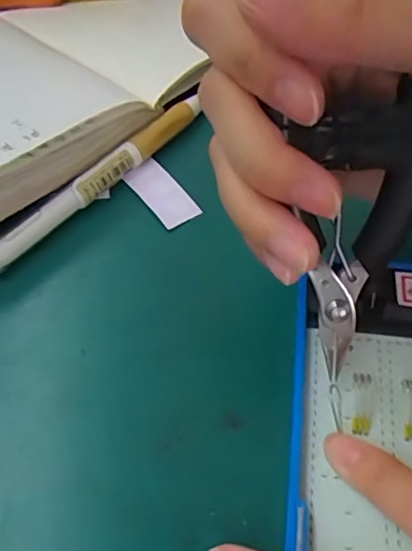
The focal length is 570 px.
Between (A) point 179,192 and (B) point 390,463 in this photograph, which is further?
(A) point 179,192

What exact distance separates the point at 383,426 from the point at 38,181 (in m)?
0.165

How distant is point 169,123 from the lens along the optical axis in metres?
0.266

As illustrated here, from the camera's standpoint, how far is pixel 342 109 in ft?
0.507

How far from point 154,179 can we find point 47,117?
0.053 m

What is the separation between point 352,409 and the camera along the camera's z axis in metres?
0.192

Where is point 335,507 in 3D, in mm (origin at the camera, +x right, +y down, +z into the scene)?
(40, 71, 174)

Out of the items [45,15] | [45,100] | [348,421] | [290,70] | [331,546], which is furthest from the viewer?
[45,15]

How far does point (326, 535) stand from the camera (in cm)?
16.9

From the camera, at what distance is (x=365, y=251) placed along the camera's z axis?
6.78 inches

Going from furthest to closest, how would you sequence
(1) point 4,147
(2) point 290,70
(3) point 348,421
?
(1) point 4,147
(3) point 348,421
(2) point 290,70

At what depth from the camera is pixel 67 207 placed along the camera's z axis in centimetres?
24.1

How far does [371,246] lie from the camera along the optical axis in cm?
17.1

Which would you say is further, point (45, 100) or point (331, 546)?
point (45, 100)

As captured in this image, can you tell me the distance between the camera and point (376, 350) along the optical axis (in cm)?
20.5

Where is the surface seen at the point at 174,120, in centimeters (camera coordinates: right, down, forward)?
(-1.5, -7.3, 26.8)

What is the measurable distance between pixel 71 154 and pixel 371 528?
0.183m

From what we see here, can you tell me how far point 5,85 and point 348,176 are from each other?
0.555 feet

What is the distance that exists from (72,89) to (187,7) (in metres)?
0.133

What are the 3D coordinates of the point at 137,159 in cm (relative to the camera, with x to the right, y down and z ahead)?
(-3.1, -5.3, 26.0)

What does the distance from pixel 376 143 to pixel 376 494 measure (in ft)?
0.325

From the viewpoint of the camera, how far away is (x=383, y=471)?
6.57 inches
